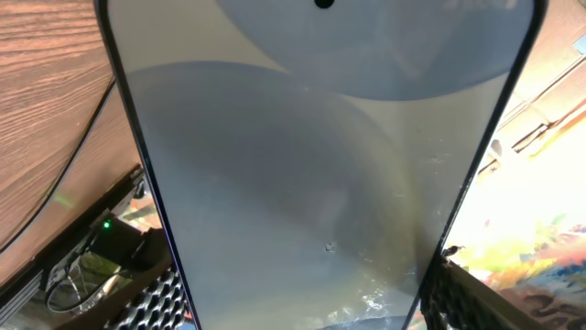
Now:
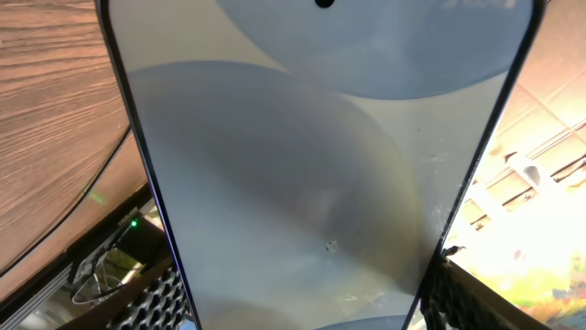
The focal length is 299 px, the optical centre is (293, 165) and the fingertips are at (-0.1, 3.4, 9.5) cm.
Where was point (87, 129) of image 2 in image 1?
[41, 128]
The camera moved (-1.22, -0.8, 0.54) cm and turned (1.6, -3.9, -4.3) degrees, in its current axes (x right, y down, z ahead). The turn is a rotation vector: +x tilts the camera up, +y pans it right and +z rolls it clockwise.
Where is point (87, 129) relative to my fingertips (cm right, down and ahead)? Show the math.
Same point in image 1: (41, 128)
Lens distortion: small
With the camera's turn undone = (41, 128) rotated by (-1.6, 3.9, 4.3) degrees = (78, 121)
Disparity in x = 78 − 87 = -9 px, too small to triangulate
Depth by eye ≈ 26.3 cm
Right of the camera ≈ -18.4 cm
Down from the camera ≈ -3.2 cm
Offset = (right, down, depth) − fingertips = (-18.4, -3.2, 26.3) − (-0.1, 3.4, 9.5) = (-18.3, -6.6, 16.8) cm
Between the fingers? no
